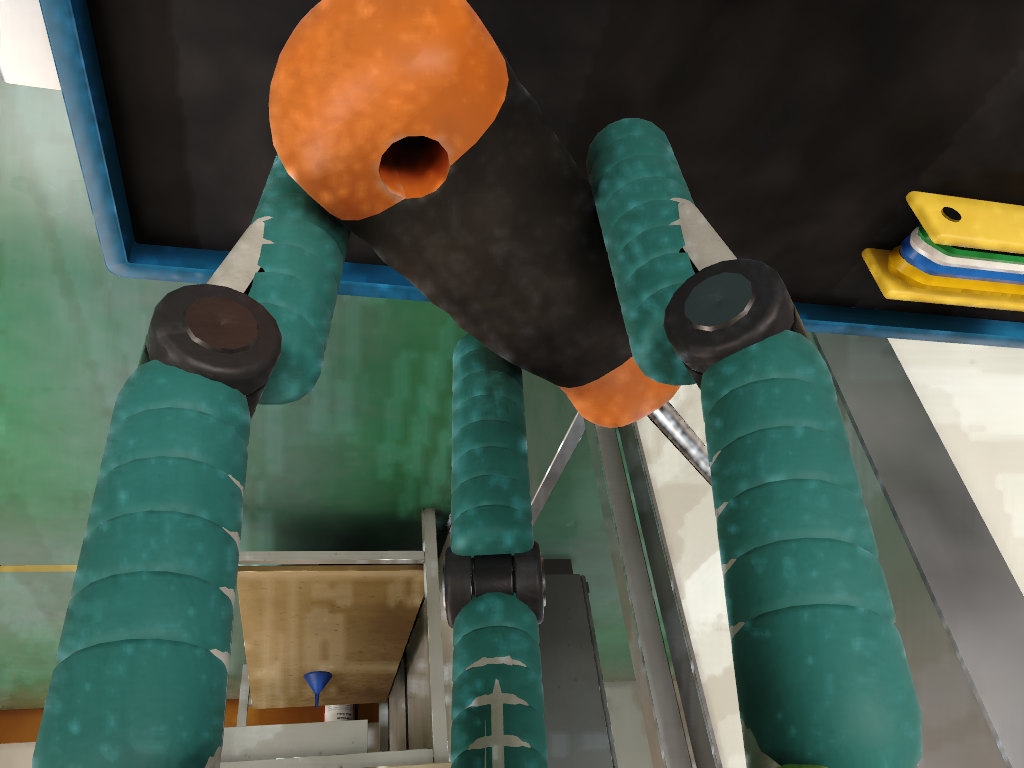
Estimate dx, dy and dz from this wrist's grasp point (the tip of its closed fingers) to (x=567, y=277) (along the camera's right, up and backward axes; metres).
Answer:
(0.014, -0.002, 0.009)

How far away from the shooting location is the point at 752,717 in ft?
0.201

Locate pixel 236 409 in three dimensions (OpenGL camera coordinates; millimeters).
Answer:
(-29, -3, -81)

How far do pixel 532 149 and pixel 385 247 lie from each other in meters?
0.025

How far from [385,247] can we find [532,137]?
0.084 ft

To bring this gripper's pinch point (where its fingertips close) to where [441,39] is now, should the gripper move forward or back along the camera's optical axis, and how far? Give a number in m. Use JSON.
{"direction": "back", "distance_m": 0.039}

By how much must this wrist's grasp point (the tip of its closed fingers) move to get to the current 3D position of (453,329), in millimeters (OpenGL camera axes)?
(-133, 110, -1671)

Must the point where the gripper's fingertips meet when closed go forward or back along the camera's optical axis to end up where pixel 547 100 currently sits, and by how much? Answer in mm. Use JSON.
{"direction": "forward", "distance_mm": 128}

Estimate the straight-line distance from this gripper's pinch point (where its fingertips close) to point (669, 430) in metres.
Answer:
0.079

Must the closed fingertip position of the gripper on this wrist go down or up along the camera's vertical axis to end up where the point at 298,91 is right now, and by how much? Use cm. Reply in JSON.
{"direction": "up", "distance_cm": 1.7}

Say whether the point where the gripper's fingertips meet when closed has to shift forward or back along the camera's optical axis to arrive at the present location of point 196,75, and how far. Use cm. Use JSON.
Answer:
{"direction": "forward", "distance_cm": 10.8}

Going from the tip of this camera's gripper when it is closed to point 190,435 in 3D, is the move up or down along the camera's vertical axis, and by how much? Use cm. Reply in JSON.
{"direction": "down", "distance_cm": 2.3}

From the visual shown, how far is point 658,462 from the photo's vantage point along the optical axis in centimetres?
103.1

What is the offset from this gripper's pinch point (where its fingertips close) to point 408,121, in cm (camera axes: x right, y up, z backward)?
(-0.7, 1.3, 3.8)

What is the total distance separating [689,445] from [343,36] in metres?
0.135

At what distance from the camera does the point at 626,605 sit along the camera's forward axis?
3.294 feet

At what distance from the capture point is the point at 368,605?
2576 mm

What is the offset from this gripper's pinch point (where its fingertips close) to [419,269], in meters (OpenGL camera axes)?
(-0.008, -0.002, 0.018)

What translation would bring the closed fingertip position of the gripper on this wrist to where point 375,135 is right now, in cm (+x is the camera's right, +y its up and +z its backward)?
(-1.1, 1.1, 3.7)

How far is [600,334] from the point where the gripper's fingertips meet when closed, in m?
0.024
